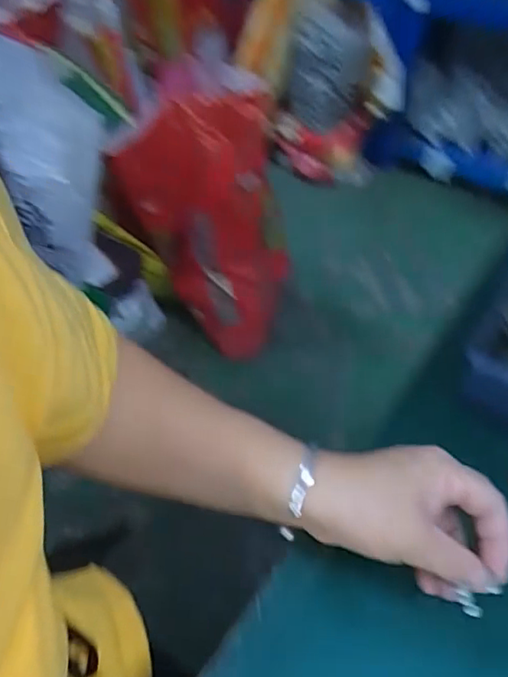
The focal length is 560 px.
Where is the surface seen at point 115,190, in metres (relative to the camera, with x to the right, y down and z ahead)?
(-0.327, -0.348, 1.332)

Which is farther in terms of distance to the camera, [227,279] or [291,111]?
[291,111]

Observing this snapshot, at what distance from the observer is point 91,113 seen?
1.014 metres

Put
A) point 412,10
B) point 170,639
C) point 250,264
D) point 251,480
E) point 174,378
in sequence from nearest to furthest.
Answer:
1. point 251,480
2. point 174,378
3. point 170,639
4. point 250,264
5. point 412,10

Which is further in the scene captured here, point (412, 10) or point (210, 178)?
point (412, 10)

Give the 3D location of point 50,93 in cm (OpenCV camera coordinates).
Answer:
(-36.5, -43.5, 101.4)

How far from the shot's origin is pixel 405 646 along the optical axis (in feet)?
1.064

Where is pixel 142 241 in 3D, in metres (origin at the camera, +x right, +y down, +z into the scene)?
(-0.289, -0.249, 1.454)

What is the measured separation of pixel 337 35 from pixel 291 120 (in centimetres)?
55.9

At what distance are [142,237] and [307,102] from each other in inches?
43.30

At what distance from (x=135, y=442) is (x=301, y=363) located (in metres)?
1.172

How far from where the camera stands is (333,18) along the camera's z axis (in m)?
2.499

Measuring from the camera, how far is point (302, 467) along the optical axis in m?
0.311

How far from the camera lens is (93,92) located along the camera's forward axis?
123.5cm

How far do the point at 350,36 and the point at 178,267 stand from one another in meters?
1.658

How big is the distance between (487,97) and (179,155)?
48.59 inches

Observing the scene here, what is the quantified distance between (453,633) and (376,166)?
203.5cm

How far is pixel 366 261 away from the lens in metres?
1.976

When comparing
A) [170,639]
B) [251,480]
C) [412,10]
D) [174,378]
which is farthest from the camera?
[412,10]

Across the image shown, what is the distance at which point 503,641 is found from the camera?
0.317 meters

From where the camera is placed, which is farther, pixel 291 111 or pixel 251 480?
pixel 291 111

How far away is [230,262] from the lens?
142.0 centimetres

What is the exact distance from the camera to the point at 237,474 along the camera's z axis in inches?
12.56
